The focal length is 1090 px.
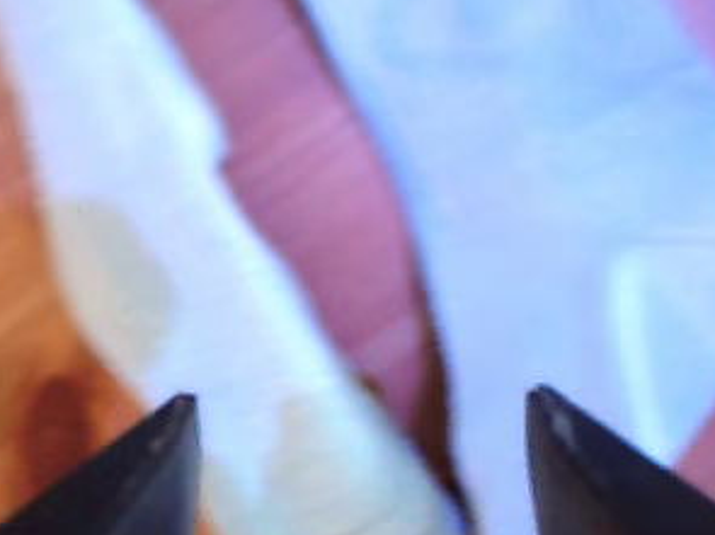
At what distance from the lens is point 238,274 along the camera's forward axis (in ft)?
0.585

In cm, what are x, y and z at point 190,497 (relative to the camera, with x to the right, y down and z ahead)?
(-1.9, 2.6, 12.6)

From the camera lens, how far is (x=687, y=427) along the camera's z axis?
0.735 feet

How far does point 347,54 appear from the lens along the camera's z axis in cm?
21.7

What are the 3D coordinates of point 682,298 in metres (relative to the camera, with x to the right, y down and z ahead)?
(0.063, 0.006, 0.215)

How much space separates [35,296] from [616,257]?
11.8cm

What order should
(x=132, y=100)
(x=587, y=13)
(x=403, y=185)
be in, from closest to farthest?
(x=132, y=100) → (x=587, y=13) → (x=403, y=185)

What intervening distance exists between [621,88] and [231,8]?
0.263 feet

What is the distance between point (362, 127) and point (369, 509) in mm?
78

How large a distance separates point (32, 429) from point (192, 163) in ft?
0.279

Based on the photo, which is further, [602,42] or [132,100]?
[602,42]

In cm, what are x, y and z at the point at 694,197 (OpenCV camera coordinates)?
(6.4, -1.3, 21.0)

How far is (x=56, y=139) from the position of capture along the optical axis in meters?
0.182

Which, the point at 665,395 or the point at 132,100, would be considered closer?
the point at 132,100

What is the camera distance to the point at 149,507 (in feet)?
0.357

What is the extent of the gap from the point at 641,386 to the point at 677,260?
25 millimetres

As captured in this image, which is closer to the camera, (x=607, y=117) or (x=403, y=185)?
(x=607, y=117)

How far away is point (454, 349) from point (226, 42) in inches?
3.07

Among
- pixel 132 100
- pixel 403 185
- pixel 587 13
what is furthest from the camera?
pixel 403 185

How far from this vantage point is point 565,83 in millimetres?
202

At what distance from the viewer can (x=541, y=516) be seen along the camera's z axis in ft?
0.414

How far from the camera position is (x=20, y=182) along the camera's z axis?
0.737 feet

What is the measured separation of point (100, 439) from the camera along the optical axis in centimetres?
23.1
